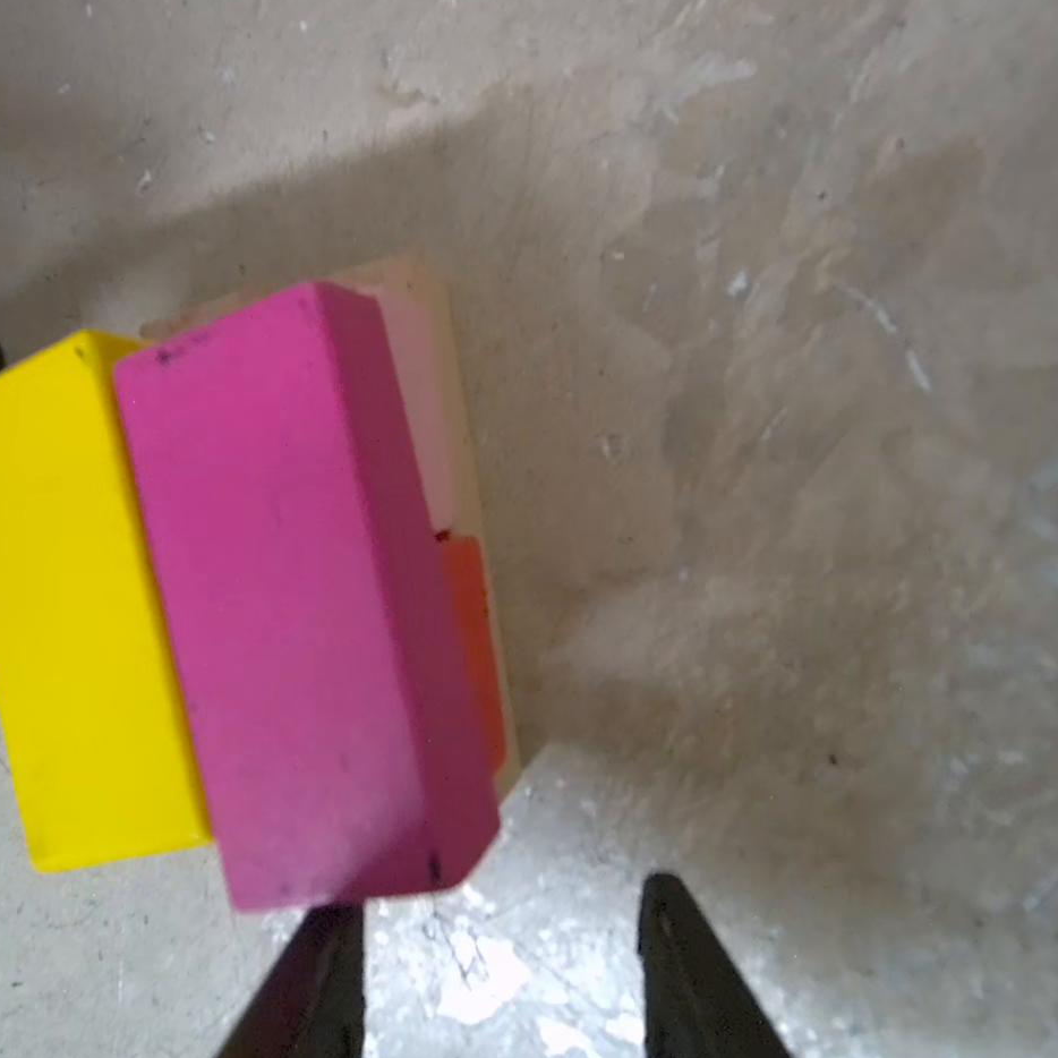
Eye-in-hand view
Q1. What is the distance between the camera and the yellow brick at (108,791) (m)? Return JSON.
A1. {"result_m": 0.092}

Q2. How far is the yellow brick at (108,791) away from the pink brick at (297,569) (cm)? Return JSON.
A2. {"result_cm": 3.8}

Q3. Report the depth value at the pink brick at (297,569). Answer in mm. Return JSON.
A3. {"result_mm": 81}

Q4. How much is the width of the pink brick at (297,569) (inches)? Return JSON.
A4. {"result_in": 1.2}

